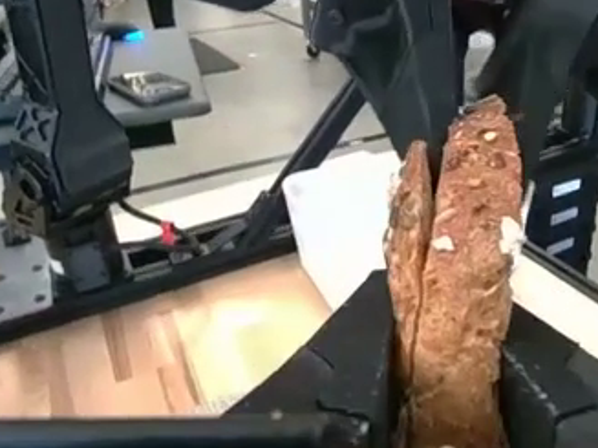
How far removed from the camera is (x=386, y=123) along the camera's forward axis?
0.486 ft

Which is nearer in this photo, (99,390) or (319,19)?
(319,19)

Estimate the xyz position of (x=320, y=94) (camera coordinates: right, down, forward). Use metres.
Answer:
(0.141, -0.789, 3.577)

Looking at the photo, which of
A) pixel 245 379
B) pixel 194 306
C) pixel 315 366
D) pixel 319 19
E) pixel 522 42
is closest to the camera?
pixel 315 366

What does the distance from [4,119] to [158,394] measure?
1.695ft

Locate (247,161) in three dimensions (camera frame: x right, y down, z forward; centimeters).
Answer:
(-23.0, -29.4, 281.9)

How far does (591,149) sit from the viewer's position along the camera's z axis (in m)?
0.689

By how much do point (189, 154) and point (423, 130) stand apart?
288.4 centimetres

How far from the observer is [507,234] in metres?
0.078

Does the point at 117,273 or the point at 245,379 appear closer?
the point at 245,379

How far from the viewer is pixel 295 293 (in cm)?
52.7

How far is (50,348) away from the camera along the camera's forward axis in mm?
497

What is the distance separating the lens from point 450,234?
82 millimetres

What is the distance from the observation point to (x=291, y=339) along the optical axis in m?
0.476

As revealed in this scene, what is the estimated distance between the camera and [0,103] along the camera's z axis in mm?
781

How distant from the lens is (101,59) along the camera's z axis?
988mm

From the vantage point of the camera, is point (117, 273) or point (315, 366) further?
point (117, 273)

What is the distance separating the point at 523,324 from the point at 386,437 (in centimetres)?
2.4

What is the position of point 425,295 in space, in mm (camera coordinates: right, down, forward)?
(17, 10, 79)

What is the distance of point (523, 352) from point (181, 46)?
1.142 m

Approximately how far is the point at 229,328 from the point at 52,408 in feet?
0.443

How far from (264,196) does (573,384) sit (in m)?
0.504

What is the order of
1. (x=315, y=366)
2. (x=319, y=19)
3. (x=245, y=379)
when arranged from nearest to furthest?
(x=315, y=366) → (x=319, y=19) → (x=245, y=379)
